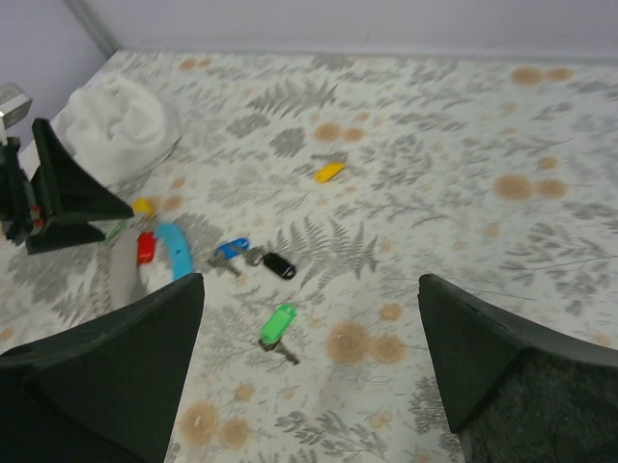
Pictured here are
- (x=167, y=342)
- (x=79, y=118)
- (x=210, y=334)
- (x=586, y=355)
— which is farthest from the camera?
(x=79, y=118)

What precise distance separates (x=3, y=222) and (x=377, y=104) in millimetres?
481

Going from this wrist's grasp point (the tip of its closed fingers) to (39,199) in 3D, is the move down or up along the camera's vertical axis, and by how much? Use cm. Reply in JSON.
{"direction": "up", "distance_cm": 5.4}

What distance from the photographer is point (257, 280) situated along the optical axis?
0.45 meters

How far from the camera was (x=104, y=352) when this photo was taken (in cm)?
8.0

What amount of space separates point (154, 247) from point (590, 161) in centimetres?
55.4

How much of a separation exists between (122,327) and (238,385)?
0.33 meters

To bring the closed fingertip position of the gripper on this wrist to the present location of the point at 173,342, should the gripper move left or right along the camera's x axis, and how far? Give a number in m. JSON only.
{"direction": "left", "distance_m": 0.043}

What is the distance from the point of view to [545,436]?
0.229ft

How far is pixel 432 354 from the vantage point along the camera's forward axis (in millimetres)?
135

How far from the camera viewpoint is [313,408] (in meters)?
0.36

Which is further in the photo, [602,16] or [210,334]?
[602,16]

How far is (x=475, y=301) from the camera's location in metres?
0.11

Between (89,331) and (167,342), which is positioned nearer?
(89,331)

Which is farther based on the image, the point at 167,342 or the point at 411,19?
the point at 411,19

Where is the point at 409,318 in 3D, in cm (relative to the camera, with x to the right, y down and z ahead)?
(10.0, 8.5, 38.7)

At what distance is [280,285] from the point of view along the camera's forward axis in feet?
1.45

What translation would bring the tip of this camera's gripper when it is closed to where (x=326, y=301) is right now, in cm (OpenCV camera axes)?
(1.7, 5.4, 26.8)

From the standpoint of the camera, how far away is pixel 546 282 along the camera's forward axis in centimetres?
37.4

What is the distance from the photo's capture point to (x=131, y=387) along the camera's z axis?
9.2cm

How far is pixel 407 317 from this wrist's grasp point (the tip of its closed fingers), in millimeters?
267

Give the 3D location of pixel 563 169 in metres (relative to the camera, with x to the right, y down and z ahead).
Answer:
(0.292, -0.078, 0.436)

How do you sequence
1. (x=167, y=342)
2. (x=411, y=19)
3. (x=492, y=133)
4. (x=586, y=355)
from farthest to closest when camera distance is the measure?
(x=411, y=19) → (x=492, y=133) → (x=167, y=342) → (x=586, y=355)

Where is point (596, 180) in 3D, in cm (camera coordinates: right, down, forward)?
(31.8, -6.2, 41.9)

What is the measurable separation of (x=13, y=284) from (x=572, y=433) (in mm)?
679

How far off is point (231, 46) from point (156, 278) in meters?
0.51

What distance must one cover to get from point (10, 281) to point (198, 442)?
0.40m
